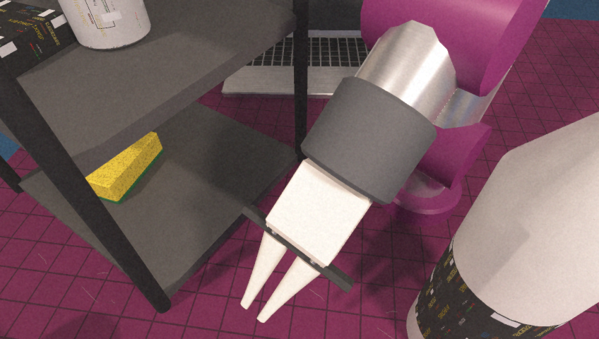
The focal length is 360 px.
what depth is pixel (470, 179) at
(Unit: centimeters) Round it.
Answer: 51 centimeters
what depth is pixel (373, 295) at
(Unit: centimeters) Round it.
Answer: 40 centimeters
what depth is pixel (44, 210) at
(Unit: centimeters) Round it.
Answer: 48 centimeters
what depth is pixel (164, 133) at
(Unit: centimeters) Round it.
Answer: 56 centimeters
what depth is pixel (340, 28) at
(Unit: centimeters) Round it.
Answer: 77 centimeters
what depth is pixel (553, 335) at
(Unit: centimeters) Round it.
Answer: 37 centimeters
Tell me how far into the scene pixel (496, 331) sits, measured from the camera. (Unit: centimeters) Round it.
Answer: 25 centimeters
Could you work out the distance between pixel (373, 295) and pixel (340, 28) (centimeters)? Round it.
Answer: 58 centimeters
